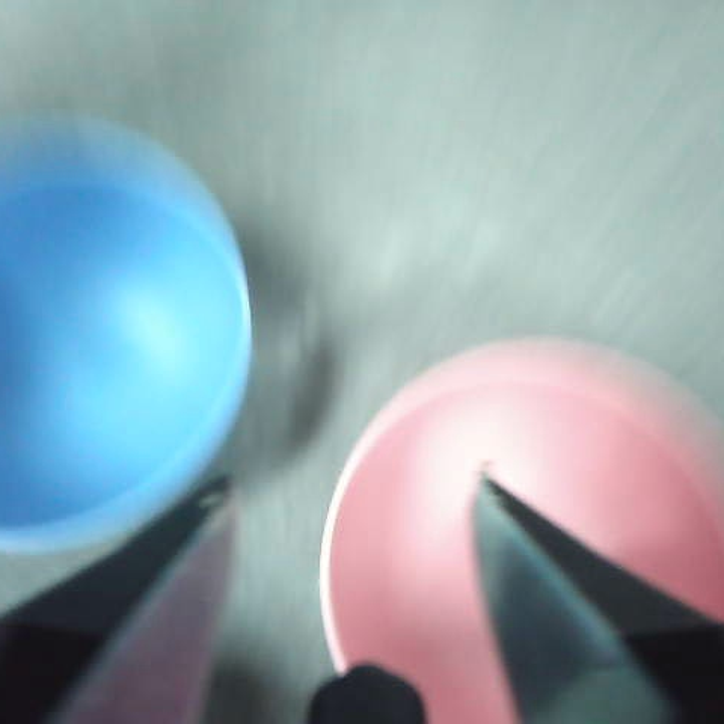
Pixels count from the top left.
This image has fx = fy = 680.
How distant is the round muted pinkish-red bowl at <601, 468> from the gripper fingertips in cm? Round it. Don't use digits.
nineteen centimetres
